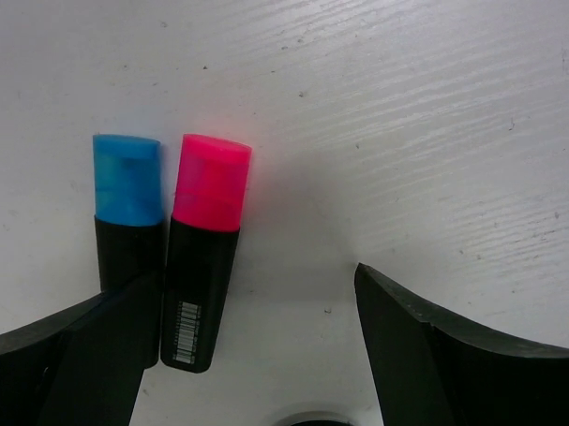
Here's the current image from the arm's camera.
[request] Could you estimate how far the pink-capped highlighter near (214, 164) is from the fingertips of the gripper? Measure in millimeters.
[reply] 48 millimetres
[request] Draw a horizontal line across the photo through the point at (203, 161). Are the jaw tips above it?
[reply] no
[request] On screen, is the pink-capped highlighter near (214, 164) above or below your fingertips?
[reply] above
